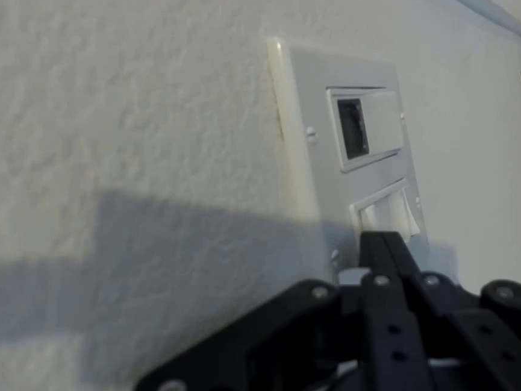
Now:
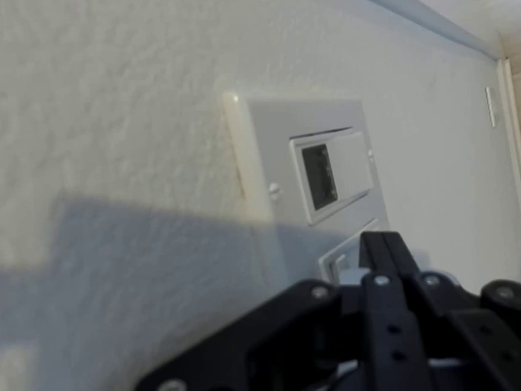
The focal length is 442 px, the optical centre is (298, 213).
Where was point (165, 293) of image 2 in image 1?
[212, 211]
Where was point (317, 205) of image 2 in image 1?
[350, 155]
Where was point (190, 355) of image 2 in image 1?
on the gripper
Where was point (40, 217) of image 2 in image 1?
[111, 124]
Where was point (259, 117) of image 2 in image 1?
[299, 63]
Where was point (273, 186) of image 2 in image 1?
[309, 129]
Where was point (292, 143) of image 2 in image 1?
[329, 92]
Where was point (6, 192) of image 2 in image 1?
[85, 98]
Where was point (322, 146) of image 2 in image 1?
[356, 101]
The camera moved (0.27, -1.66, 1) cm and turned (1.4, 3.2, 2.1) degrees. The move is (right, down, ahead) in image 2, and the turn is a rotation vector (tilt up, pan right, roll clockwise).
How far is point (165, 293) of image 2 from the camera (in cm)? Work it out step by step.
In image 1: (212, 211)
Lens distortion: small
With the camera's turn undone = (212, 211) rotated by (-1.4, -3.2, -2.1) degrees = (186, 225)
Disparity in y = 225 - 293 = -68 px
Pixels from centre = 225 - 213 = 12 px
Depth = (focal length * move down - pixels from centre * move ahead) / disparity = (442 * (-1.66) - 12 * 1) / (-68) = (-733.72 - 12) / (-68) = -745.72 / (-68) = 11.0 cm
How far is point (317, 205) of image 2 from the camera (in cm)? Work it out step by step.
In image 1: (350, 155)
Lens distortion: small
With the camera's turn undone = (350, 155) rotated by (-1.4, -3.2, -2.1) degrees = (323, 165)
Disparity in y = 165 - 205 = -40 px
Pixels from centre = 165 - 213 = -48 px
Depth = (focal length * move down - pixels from centre * move ahead) / disparity = (442 * (-1.66) - (-48) * 1) / (-40) = (-733.72 - (-48)) / (-40) = -685.72 / (-40) = 17.1 cm
